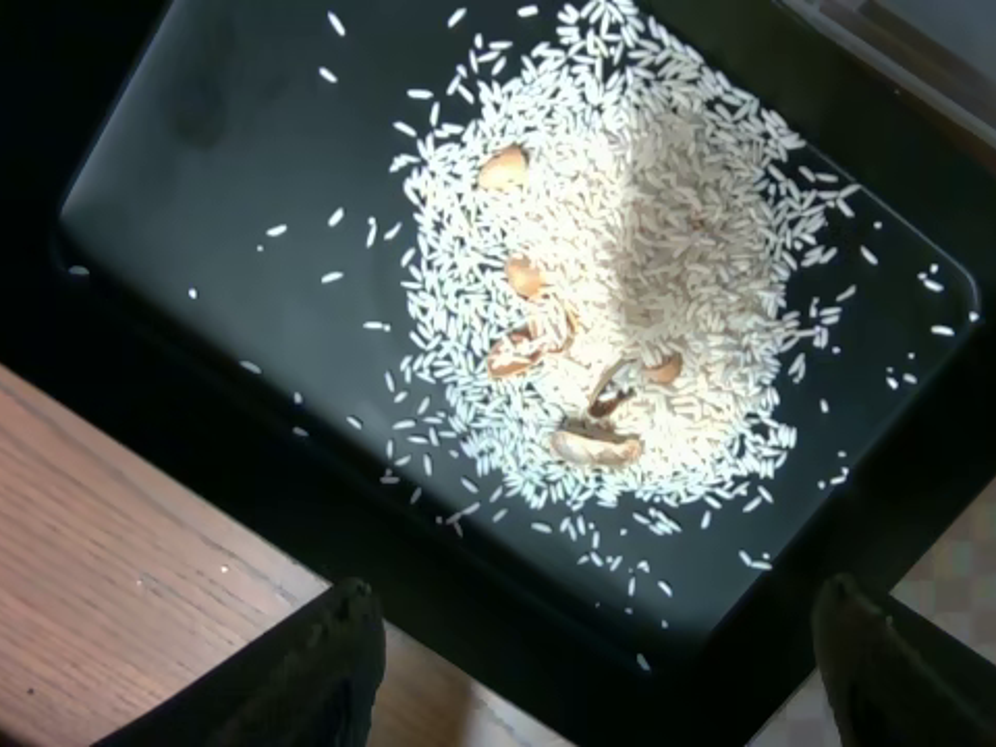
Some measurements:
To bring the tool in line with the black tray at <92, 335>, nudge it left.
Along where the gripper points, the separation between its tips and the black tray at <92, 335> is 11 cm.
